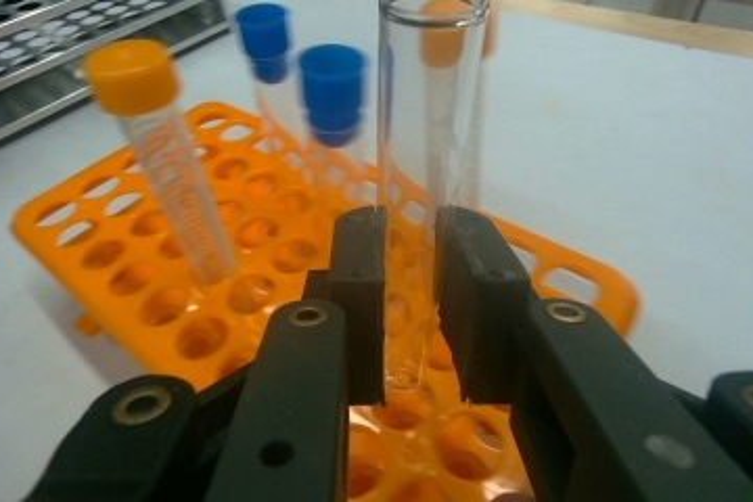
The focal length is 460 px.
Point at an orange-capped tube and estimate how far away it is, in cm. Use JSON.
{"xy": [128, 67], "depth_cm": 10.9}
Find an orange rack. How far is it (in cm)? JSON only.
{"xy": [434, 452], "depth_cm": 12.3}
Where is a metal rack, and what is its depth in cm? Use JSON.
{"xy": [38, 49], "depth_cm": 34.6}
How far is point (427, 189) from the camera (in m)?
0.077
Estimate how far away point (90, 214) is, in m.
0.201
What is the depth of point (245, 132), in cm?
24.5
